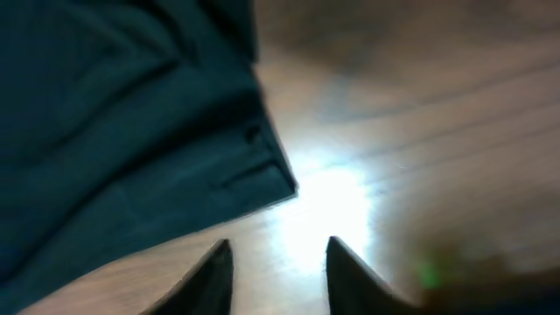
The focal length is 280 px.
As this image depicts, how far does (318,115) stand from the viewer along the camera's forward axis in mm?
182

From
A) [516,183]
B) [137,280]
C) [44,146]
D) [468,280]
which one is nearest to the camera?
[516,183]

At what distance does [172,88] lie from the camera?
0.606 feet

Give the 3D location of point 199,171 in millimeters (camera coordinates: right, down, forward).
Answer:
(-55, 11, 200)

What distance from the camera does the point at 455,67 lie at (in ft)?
0.53

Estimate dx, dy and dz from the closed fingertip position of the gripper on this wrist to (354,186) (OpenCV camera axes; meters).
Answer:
(0.052, -0.014, 0.097)

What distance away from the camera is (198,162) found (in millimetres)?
196

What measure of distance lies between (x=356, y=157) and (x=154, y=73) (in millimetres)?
143

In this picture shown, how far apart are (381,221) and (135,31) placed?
20.5 centimetres

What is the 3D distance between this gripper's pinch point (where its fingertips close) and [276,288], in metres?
0.15

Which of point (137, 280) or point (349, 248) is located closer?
point (349, 248)

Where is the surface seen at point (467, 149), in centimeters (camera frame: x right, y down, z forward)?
(11.7, -0.4, 17.2)

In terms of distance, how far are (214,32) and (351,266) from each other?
6.20 inches

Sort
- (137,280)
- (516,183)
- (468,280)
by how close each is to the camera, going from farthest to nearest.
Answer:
(137,280) > (468,280) > (516,183)

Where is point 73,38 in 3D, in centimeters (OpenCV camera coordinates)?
(-13.6, -7.9, 18.8)

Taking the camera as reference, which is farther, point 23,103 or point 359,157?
point 23,103

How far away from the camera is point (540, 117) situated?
16.1 cm

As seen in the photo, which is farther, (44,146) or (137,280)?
(137,280)

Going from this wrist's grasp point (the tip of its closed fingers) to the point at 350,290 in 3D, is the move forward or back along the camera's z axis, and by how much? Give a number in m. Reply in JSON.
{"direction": "back", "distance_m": 0.028}

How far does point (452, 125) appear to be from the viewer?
0.17 metres

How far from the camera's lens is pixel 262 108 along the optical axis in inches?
7.35

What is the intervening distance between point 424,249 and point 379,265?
0.03 m

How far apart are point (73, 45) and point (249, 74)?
0.12 meters

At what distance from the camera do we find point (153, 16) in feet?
0.58

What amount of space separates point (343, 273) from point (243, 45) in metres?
0.15

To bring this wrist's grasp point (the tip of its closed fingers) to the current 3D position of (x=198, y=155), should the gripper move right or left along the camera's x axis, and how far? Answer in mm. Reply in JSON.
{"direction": "left", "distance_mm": 54}

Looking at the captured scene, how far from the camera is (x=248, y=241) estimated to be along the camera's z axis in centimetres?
21.9
